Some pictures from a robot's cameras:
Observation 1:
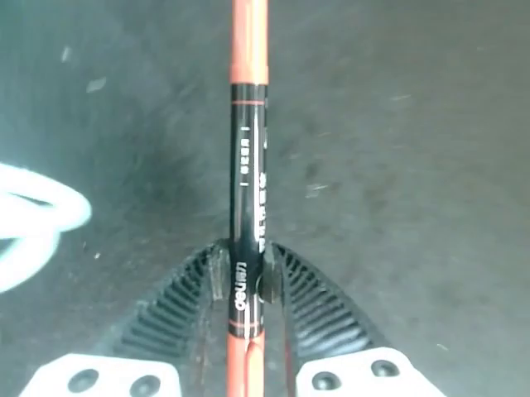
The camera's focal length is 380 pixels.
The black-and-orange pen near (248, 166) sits 122 mm from the camera.
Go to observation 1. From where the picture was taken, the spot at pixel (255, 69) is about 117 mm away.
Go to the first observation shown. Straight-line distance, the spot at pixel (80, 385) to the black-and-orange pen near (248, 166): 74 mm.
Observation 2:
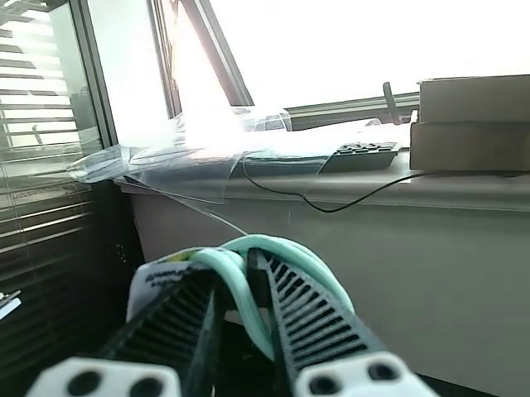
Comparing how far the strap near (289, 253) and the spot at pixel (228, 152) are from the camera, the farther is the spot at pixel (228, 152).
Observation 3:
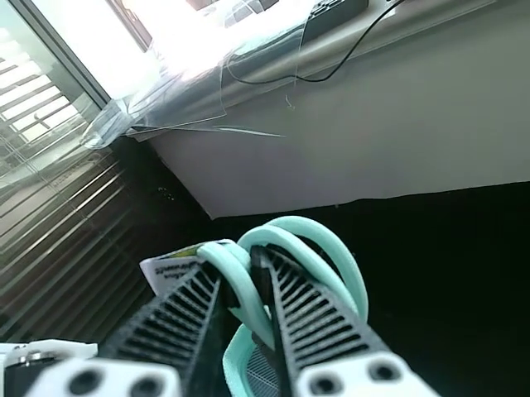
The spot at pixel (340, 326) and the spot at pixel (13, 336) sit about 569 mm from each other.
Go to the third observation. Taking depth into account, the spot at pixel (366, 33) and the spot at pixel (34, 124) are 451 mm apart.
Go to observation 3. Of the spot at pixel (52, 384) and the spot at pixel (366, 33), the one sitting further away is the spot at pixel (366, 33).
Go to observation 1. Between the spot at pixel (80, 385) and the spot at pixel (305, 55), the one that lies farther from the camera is the spot at pixel (305, 55).
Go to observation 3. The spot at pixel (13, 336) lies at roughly 506 mm from the camera.
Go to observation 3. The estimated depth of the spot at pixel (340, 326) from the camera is 90 mm.
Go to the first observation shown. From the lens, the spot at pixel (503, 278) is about 234 mm away.
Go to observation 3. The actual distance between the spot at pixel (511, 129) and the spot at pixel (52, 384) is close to 455 mm.
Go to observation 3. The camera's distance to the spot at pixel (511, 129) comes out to 395 mm.
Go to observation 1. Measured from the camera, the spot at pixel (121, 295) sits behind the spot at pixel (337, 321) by 82 mm.
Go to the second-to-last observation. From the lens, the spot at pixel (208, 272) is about 116 mm away.
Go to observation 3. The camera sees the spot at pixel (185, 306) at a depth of 102 mm.
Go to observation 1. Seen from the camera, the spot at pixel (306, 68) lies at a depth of 201 mm.
